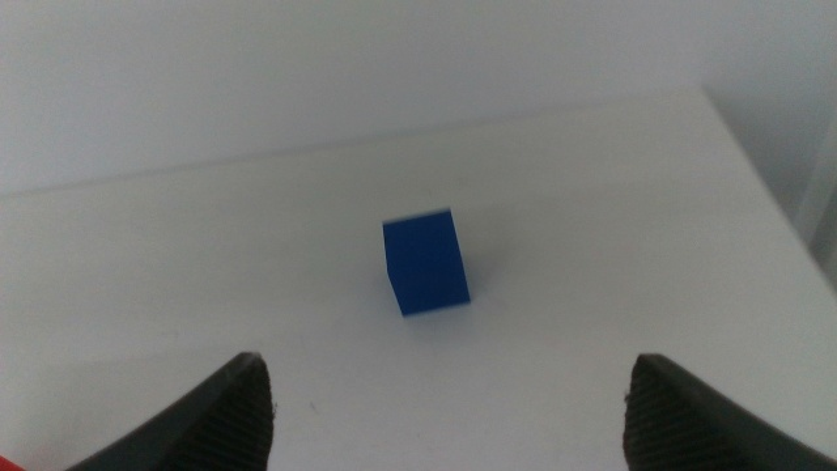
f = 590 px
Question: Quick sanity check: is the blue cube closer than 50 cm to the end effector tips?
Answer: Yes.

